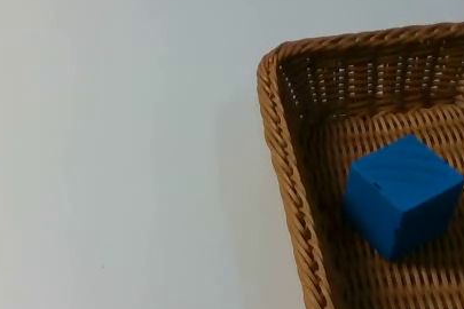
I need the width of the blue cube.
69 millimeters.

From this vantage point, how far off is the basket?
424 millimeters.

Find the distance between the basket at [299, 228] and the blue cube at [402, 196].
68 millimeters.

